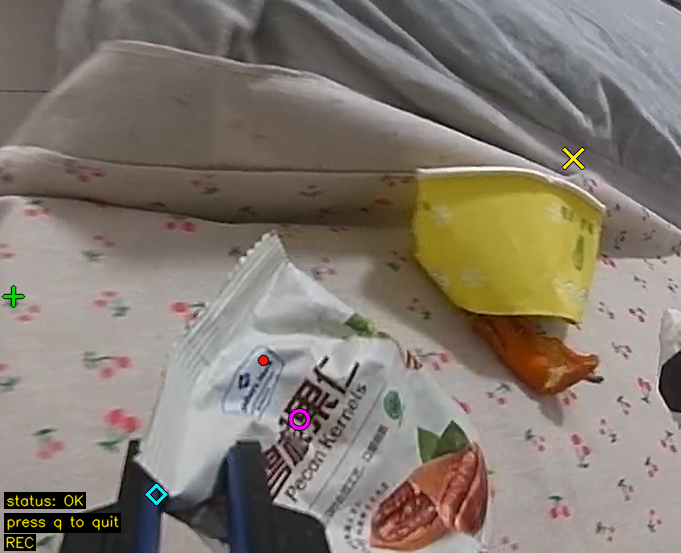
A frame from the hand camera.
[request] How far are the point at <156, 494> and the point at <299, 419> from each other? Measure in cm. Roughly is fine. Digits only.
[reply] 5
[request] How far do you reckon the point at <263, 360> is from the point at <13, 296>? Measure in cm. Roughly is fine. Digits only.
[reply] 14
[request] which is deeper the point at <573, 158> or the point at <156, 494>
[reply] point at <573, 158>
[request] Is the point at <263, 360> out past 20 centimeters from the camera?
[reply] No
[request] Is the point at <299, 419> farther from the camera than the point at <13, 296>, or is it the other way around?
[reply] point at <13, 296>
